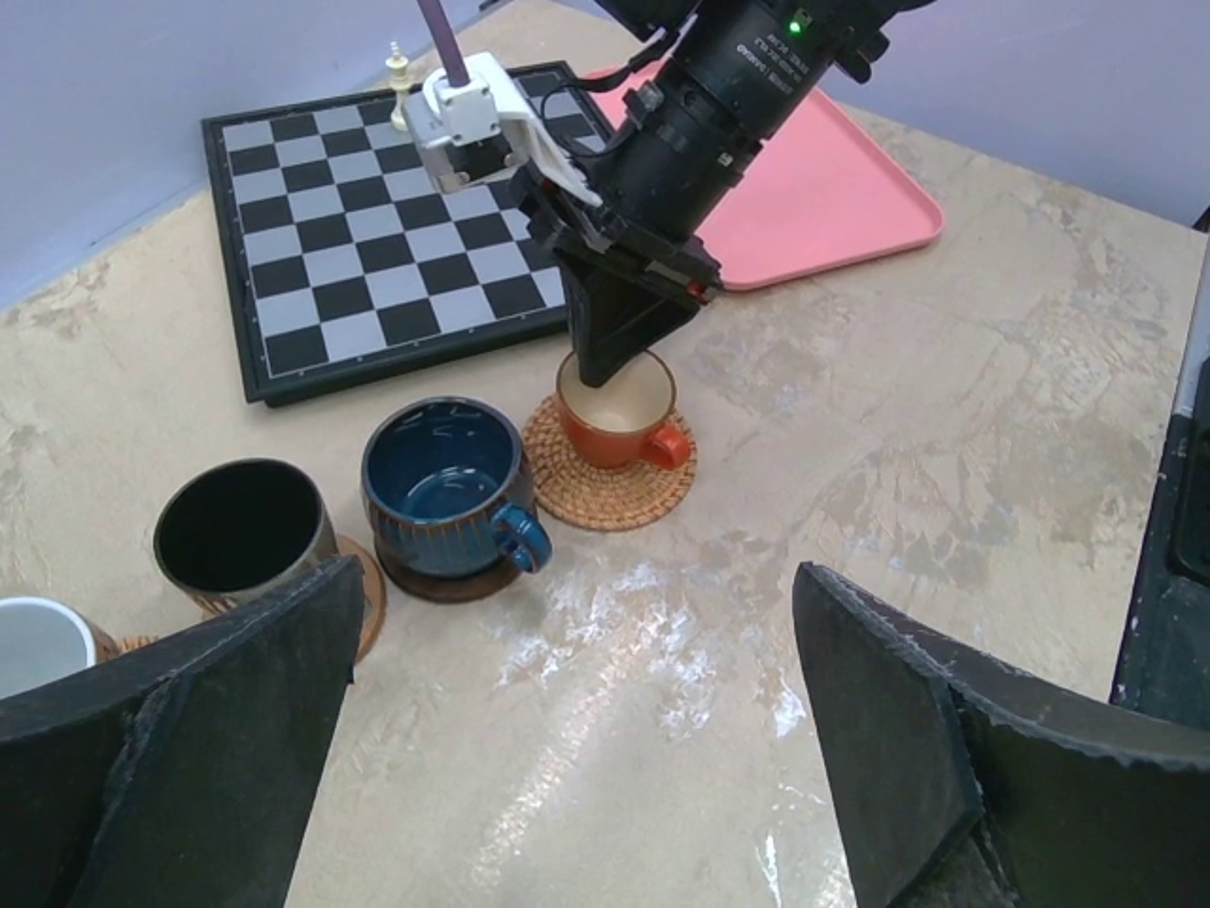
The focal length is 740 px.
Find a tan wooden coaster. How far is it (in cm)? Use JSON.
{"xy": [619, 500], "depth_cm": 42.4}
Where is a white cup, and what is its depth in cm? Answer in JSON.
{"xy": [48, 642], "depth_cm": 28.9}
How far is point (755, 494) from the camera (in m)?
0.437
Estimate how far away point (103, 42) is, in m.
0.508
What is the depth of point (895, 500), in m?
0.440
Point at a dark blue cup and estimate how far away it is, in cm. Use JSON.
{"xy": [447, 481], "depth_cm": 41.2}
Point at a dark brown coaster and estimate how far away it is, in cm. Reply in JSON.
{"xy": [460, 591], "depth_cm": 38.6}
